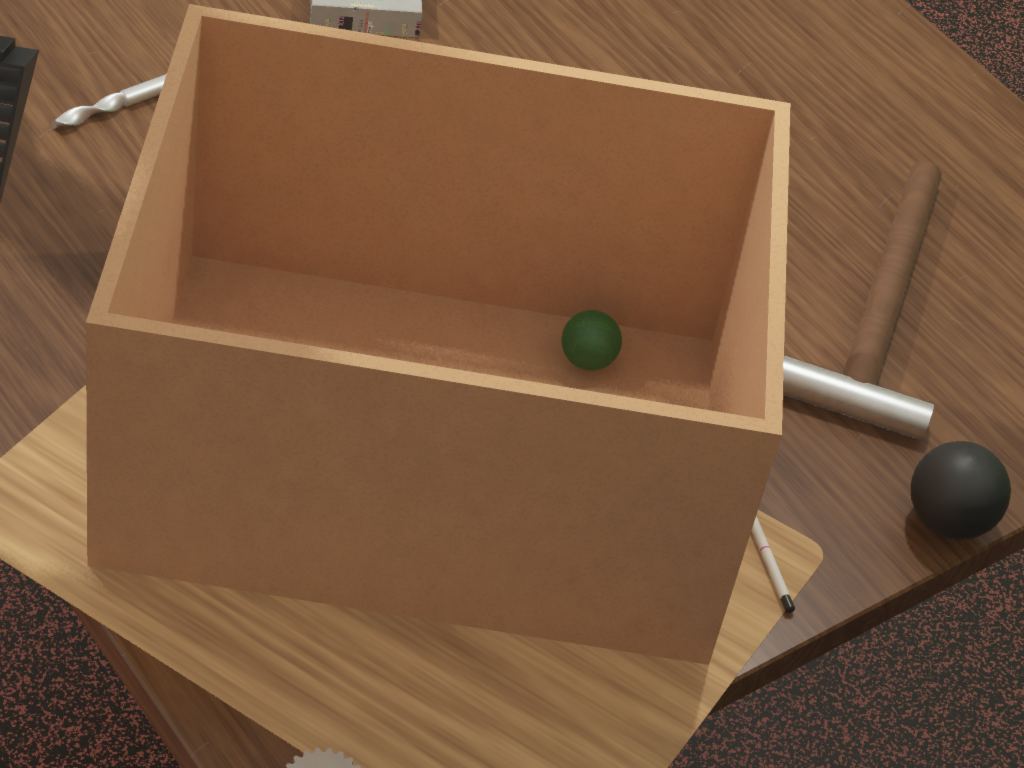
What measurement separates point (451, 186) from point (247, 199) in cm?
14.6

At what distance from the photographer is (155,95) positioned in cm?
178.9

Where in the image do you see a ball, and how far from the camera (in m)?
[591, 340], 1.616 m

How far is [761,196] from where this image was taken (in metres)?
1.525

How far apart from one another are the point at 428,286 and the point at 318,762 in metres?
0.423

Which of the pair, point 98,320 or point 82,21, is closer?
point 98,320

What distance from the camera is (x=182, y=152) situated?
5.028ft

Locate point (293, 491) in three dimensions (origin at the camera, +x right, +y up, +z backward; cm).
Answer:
(-13.2, -6.5, -140.4)

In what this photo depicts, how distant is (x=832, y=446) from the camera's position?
64.23 inches

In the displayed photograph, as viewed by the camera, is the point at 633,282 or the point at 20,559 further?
the point at 633,282

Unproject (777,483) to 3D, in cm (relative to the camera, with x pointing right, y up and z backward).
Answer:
(18.3, -6.8, -160.1)

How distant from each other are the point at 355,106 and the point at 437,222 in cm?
11.3

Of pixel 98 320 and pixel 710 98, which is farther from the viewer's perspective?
pixel 710 98

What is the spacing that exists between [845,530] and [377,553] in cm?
34.0

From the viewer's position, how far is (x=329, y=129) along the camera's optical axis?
5.173 feet

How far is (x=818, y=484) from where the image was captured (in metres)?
1.605

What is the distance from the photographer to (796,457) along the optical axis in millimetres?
1620

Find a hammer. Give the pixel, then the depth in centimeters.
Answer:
(877,328), 168.3 centimeters

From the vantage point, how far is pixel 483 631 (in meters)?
1.480
